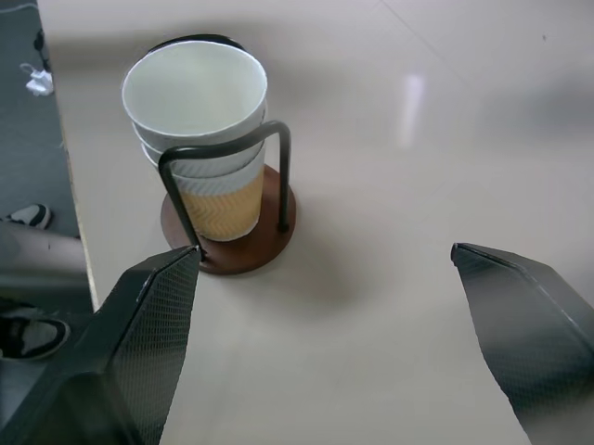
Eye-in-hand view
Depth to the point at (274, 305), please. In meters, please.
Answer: It's 0.259 m away.
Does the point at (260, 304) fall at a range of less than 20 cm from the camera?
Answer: no
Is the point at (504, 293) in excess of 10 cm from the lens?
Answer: no
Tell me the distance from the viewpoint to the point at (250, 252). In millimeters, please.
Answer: Estimated at 272 mm.
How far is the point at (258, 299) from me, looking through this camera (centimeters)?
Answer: I'd estimate 26.0 cm.
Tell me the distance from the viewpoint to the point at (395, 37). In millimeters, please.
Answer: Somewhere near 424 mm.
